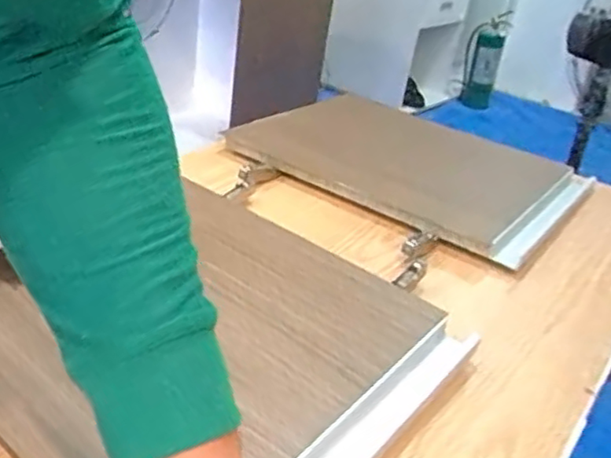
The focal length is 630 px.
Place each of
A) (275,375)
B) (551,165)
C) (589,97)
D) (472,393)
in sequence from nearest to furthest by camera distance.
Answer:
1. (275,375)
2. (472,393)
3. (551,165)
4. (589,97)

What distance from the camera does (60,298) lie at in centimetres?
28.3

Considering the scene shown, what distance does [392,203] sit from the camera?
814mm

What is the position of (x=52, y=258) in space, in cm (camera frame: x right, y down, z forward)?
(-11.7, 1.3, 28.2)

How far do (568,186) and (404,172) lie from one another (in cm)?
25.2

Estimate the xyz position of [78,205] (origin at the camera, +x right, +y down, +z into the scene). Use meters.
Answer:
(-0.104, -0.011, 0.279)

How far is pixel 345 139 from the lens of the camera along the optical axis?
972 millimetres

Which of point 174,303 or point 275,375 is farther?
point 275,375

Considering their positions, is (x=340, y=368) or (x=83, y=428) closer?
(x=83, y=428)

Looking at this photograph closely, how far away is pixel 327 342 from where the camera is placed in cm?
55.7

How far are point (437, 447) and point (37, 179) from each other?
0.387 m

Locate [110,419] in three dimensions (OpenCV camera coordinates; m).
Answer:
(-0.092, 0.090, 0.290)

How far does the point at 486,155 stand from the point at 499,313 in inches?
16.88

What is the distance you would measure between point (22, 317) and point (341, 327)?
285 mm

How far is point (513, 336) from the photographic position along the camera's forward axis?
25.99 inches

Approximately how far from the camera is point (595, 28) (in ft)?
5.258

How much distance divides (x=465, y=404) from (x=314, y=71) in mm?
1782

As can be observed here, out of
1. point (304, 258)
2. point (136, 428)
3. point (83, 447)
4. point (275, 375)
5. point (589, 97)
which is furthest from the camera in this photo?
point (589, 97)

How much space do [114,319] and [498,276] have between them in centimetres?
55.9

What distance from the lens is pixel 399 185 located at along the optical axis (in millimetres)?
861

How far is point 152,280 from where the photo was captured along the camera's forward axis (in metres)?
0.283

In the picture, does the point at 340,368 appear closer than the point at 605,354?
Yes

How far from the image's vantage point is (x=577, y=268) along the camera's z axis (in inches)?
32.62
